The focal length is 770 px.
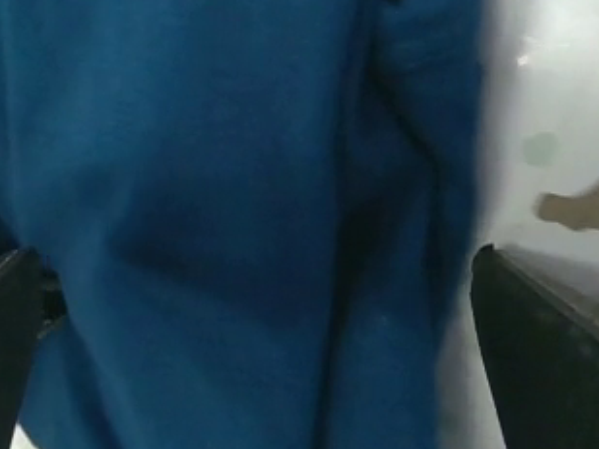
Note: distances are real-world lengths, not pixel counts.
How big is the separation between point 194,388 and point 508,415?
6.8 cm

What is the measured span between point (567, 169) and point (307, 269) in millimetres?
52

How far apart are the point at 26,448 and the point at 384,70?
11.34 inches

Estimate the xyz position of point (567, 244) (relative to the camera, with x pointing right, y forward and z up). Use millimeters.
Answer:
(49, 141, -4)

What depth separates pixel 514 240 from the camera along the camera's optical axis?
148mm

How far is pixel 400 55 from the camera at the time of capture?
0.440ft

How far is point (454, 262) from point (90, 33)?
0.090 meters

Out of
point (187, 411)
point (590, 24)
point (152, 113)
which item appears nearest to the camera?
point (590, 24)

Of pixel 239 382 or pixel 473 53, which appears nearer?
pixel 473 53

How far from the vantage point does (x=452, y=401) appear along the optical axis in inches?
6.78

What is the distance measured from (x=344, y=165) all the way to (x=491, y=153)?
2.8 cm

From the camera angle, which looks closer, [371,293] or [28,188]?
[371,293]

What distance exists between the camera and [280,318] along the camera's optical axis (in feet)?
0.517

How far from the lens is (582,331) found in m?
0.102

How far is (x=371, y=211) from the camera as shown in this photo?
5.99 inches

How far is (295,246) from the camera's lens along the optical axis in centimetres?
15.0

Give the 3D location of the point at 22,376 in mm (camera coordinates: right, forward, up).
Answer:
(-49, 135, -27)

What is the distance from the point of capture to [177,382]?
0.168m

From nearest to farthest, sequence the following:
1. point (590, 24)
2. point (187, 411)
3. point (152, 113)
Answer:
point (590, 24), point (152, 113), point (187, 411)

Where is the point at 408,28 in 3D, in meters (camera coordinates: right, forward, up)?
(0.019, 0.131, 0.034)

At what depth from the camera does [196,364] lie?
16.5 centimetres

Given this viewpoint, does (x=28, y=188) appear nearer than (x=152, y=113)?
No
